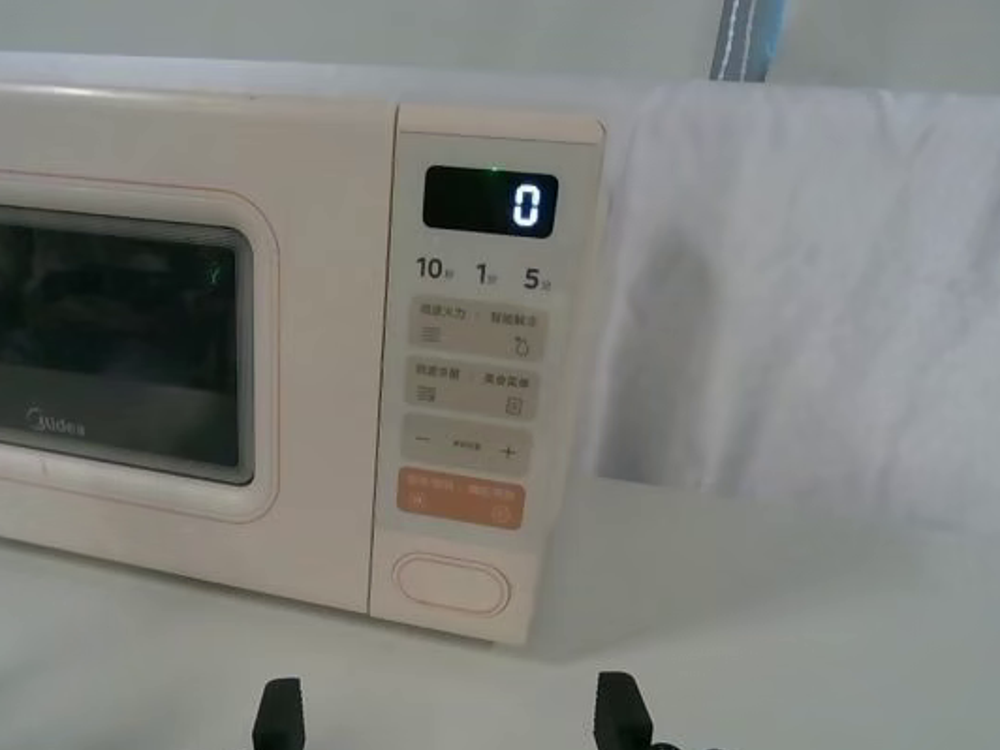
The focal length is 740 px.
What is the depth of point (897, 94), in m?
0.551
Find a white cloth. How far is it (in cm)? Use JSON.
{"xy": [811, 279], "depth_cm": 59.3}
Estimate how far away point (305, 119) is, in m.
0.296
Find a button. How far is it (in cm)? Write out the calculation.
Position in the image: (453, 585)
Edge pixels: (393, 572), (508, 595)
Size in pixels = √((508 − 393)² + (595 − 572)²) = 117 px
Physical size ≈ 5.6 cm
Distance from the camera = focal length × physical size / size in pixels = 740 × 5.6 / 117 = 35.4 cm
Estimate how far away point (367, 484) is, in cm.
35.0
